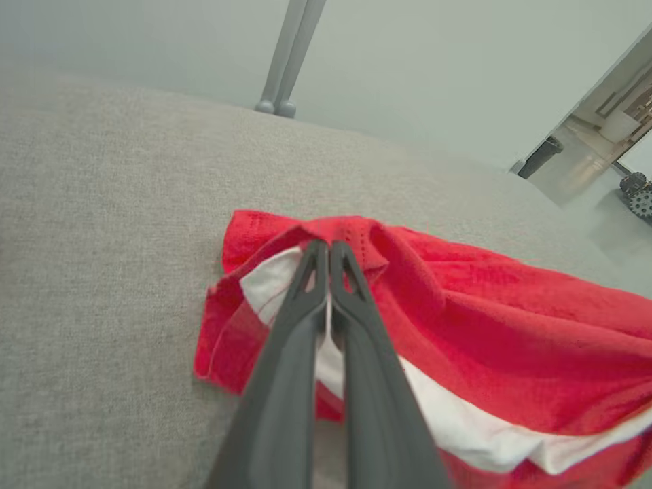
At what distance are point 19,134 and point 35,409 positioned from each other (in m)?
0.174

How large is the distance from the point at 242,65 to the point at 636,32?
1.044 metres

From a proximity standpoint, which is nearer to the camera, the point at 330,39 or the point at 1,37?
the point at 1,37

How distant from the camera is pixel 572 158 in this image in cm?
295.5

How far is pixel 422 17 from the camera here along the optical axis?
625 mm

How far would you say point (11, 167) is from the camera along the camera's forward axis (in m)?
0.178

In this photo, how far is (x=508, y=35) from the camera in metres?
0.722

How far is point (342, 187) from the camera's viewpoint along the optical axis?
0.303 metres

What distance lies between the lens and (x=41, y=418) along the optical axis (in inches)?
4.73

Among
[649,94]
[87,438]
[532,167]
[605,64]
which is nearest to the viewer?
[87,438]

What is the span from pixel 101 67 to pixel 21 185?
0.430 m

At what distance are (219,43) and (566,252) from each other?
0.603 metres

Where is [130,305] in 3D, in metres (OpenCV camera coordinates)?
(-0.096, 0.030, 0.159)

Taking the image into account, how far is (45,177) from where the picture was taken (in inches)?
7.21

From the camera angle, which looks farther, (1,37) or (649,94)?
(649,94)

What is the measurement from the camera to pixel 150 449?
13.0 centimetres

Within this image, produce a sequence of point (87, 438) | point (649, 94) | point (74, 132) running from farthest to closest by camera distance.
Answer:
1. point (649, 94)
2. point (74, 132)
3. point (87, 438)

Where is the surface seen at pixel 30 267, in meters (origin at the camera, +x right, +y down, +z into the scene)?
(-0.140, 0.011, 0.149)

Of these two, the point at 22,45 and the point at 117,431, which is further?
the point at 22,45

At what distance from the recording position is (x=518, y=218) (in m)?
0.440

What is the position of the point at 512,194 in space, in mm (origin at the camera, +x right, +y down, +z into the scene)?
(281, -76, 500)

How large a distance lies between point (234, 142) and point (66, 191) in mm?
138

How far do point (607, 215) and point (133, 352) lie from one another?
2961 mm
